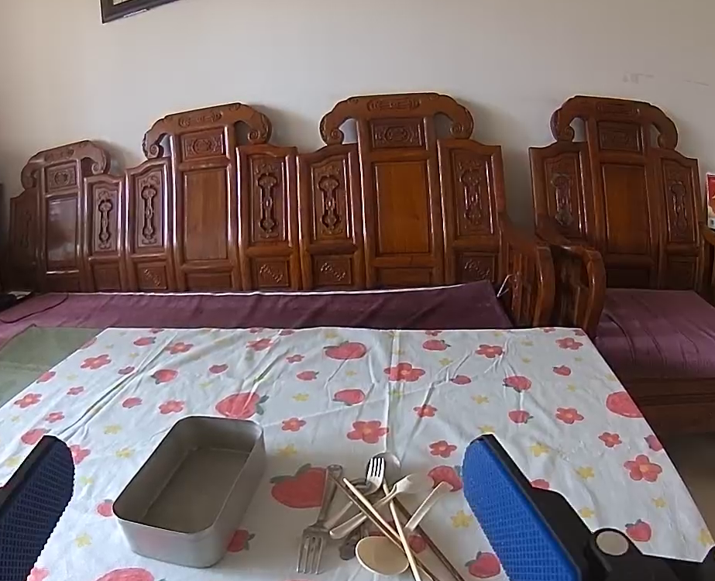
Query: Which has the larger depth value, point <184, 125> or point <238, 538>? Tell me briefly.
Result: When point <184, 125> and point <238, 538> are compared by camera distance, the farther is point <184, 125>.
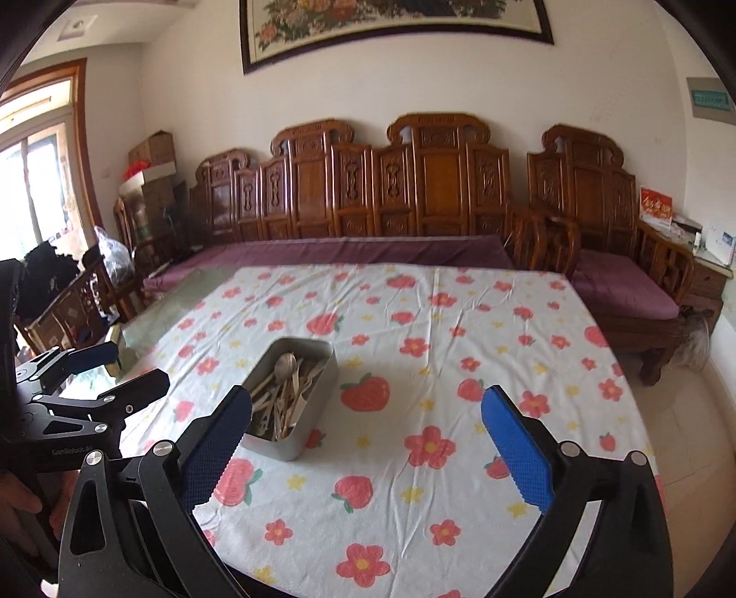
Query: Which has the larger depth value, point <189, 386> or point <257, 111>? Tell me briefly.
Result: When point <189, 386> and point <257, 111> are compared by camera distance, the farther is point <257, 111>.
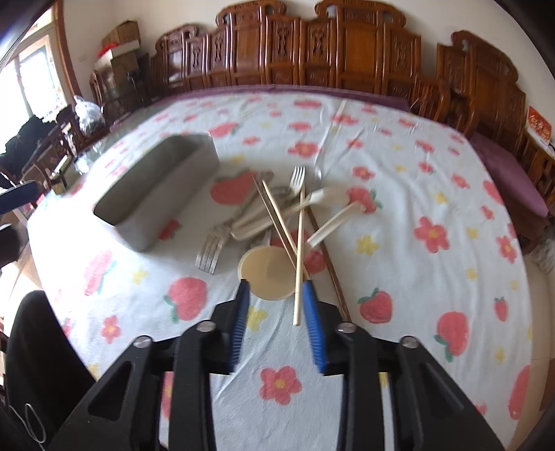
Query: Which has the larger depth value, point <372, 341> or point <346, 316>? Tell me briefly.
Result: When point <372, 341> and point <346, 316> are compared by camera distance, the farther is point <346, 316>.
